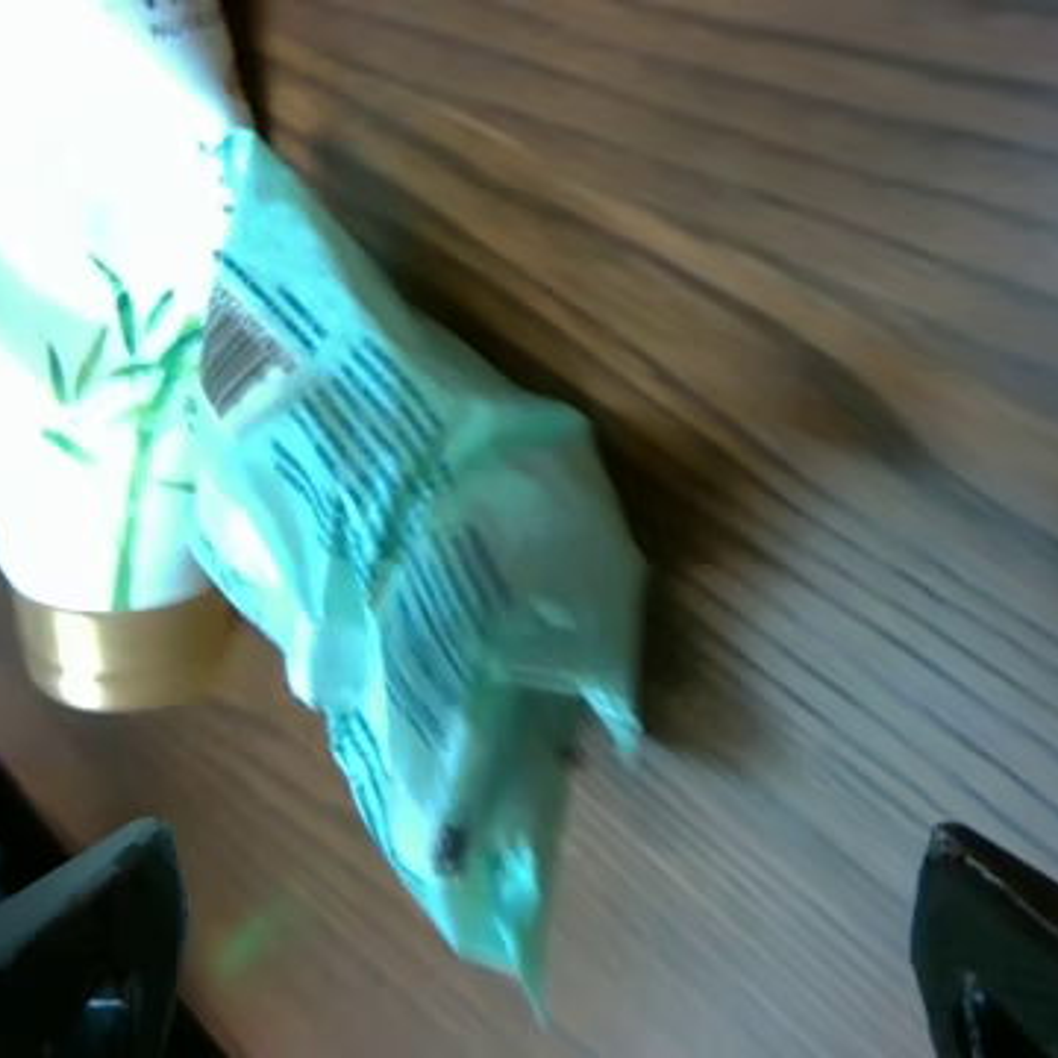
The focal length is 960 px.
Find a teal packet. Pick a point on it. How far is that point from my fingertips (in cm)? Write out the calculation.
Where the fingertips would meet: at (542, 875), depth ≈ 9.5 cm
Teal packet: at (412, 542), depth ≈ 11.8 cm
Ahead = object depth - fingertip depth = 11.8 - 9.5 = 2.3 cm
Right of the fingertips ≈ -1.6 cm
Down from the fingertips ≈ -3.3 cm
Total distance = √(ahead² + right² + down²) = √(2.3² + (-1.6)² + (-3.3)²) = 4.3 cm
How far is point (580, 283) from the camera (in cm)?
14.0
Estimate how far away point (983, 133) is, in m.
0.100
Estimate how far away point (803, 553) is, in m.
0.130
